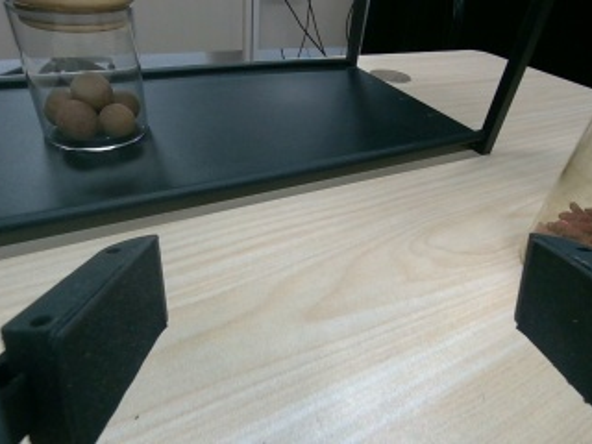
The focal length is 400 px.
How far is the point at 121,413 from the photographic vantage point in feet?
0.440

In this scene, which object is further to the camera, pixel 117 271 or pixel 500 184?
pixel 500 184

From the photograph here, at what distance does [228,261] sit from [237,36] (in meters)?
1.573

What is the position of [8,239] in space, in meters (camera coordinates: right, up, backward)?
(-0.137, -0.008, -0.195)

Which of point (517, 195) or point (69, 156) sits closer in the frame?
point (69, 156)

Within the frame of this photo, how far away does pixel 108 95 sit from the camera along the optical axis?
0.237m

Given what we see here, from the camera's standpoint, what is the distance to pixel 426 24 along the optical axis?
130.9 centimetres

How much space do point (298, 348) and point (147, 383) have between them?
57 mm

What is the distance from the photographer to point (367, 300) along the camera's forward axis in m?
0.183

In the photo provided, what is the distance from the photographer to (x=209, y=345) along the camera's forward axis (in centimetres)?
15.8

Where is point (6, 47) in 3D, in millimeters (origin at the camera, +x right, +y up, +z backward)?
(-910, 550, -1283)

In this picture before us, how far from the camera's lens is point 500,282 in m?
0.199

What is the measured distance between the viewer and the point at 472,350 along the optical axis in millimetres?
165

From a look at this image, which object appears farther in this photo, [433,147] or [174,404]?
[433,147]

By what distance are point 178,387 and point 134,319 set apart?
0.076 meters

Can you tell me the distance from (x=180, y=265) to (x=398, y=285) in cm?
10.4

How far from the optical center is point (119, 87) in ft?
0.785

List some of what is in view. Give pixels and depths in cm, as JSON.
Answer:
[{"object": "rack", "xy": [197, 139], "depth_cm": 27.5}]
